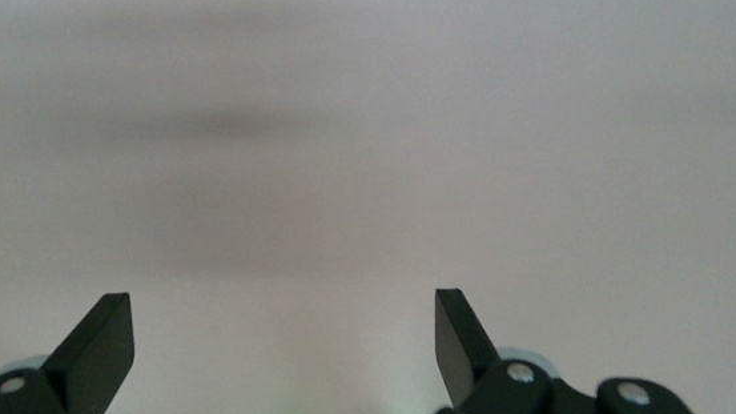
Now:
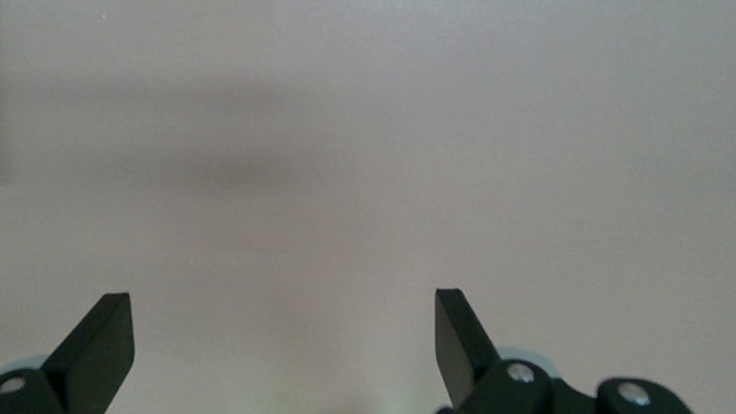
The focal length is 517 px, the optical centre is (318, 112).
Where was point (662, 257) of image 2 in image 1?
[688, 261]
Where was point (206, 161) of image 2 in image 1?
[195, 182]
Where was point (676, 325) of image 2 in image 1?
[701, 328]
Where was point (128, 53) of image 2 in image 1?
[99, 71]
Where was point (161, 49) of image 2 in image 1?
[136, 65]
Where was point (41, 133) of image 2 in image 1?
[14, 160]
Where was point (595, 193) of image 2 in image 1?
[618, 199]
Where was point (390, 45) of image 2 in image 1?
[391, 50]
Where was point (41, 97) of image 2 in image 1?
[9, 122]
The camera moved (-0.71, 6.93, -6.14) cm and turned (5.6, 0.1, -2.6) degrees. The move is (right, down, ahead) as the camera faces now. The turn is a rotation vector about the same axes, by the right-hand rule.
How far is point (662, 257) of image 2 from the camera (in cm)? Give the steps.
Same point in image 1: (688, 261)
Lens distortion: small
Corrected for the turn = (688, 261) rotated by (-5.6, -0.1, 2.6) degrees = (691, 335)
Disparity in y = 335 - 257 = 78 px
Pixels from centre = 335 - 112 = 223 px
Depth = (focal length * move down - pixels from centre * move ahead) / disparity = (517 * 6.93 - 223 * (-6.14)) / 78 = (3582.81 - (-1369.22)) / 78 = 4952.03 / 78 = 63.5 cm
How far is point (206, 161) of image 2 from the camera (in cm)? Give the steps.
Same point in image 1: (195, 182)
Lens distortion: small
Corrected for the turn = (195, 182) rotated by (-5.6, -0.1, 2.6) degrees = (188, 229)
Disparity in y = 229 - 161 = 68 px
Pixels from centre = 229 - 112 = 117 px
Depth = (focal length * move down - pixels from centre * move ahead) / disparity = (517 * 6.93 - 117 * (-6.14)) / 68 = (3582.81 - (-718.38)) / 68 = 4301.19 / 68 = 63.3 cm
